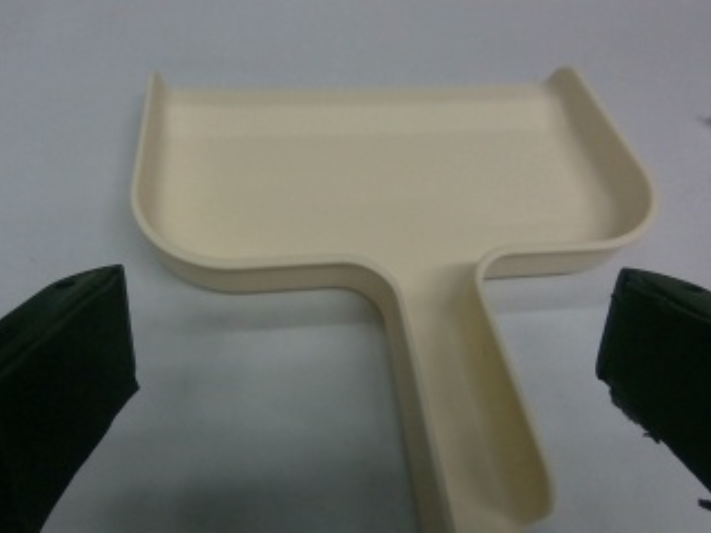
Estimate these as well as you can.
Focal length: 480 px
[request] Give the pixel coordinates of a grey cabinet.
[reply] No grey cabinet in this image.
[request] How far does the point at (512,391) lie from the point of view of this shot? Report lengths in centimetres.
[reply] ~12.7 cm.
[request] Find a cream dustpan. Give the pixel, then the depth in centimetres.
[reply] (383,189), 17.8 cm
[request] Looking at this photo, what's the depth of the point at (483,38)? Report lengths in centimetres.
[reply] ~24.4 cm.
